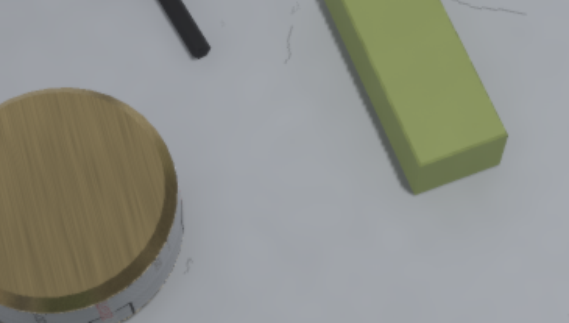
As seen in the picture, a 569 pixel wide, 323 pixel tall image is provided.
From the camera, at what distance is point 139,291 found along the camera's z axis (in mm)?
471

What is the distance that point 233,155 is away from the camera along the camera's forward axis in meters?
0.514

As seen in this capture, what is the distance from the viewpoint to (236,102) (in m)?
0.523

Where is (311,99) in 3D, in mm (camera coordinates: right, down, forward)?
(10, -24, 523)

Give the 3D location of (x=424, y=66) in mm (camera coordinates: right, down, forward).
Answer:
(50, -34, 498)

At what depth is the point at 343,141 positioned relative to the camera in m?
0.516

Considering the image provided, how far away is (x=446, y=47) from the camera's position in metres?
0.501

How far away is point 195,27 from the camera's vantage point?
1.741 feet

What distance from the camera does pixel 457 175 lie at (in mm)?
503

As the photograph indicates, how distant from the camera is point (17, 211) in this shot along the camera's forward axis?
468mm

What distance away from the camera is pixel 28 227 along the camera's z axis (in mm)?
465
